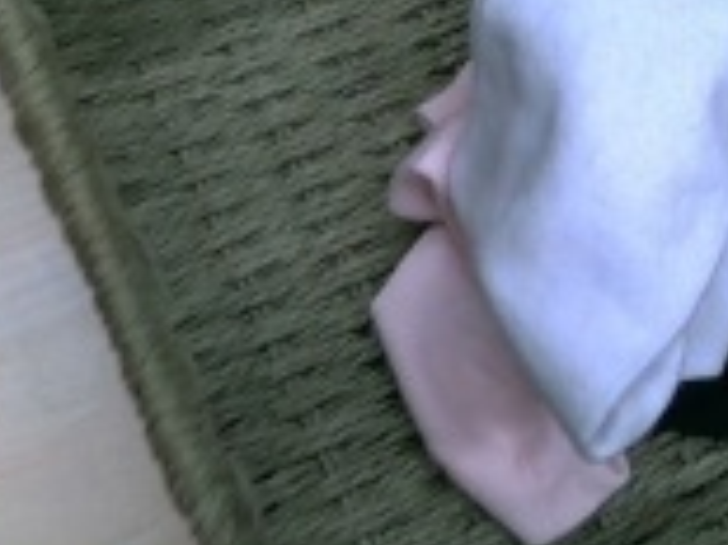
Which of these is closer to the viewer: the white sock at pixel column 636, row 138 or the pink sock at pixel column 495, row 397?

white sock

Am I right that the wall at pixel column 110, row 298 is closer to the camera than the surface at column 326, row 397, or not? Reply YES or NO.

YES

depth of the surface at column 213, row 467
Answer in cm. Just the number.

14.3

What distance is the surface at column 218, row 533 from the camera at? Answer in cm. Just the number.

14.1

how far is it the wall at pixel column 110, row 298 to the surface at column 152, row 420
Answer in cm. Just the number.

2.0

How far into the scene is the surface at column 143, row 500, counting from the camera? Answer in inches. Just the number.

10.0

